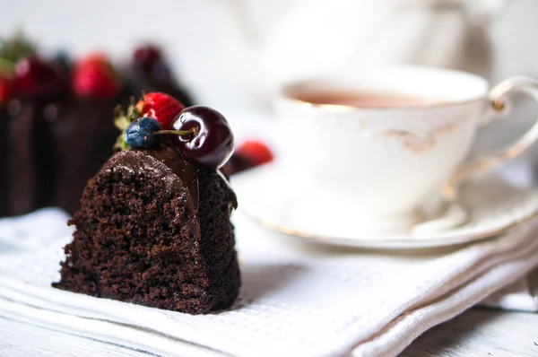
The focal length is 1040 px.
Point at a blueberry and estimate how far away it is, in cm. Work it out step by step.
Pixel: (142, 133)
Edges: (125, 142), (160, 123)
Span in the image = sqrt((160 - 125)^2 + (142 - 123)^2) = 40 px
Real span: about 1.4 cm
Depth = focal length * real span / span in the image = 1040 * 1.4 / 40 = 36.4 cm
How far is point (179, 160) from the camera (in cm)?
38.8
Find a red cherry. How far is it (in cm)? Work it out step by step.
Pixel: (204, 137)
Edges: (186, 108), (221, 165)
Span in the image = sqrt((221 - 186)^2 + (165 - 108)^2) = 67 px
Real span: about 2.5 cm
Depth = focal length * real span / span in the image = 1040 * 2.5 / 67 = 38.8 cm
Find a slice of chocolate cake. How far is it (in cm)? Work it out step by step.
Pixel: (159, 222)
Edges: (128, 300), (203, 107)
Span in the image = sqrt((203 - 128)^2 + (300 - 107)^2) = 207 px
Real span: about 7.8 cm
Depth = focal length * real span / span in the image = 1040 * 7.8 / 207 = 39.2 cm
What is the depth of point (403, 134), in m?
0.47
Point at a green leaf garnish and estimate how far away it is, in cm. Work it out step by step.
Pixel: (125, 122)
Edges: (117, 150), (131, 97)
Span in the image = sqrt((131 - 117)^2 + (150 - 97)^2) = 55 px
Real span: about 2.1 cm
Depth = focal length * real span / span in the image = 1040 * 2.1 / 55 = 39.7 cm
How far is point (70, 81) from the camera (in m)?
0.60
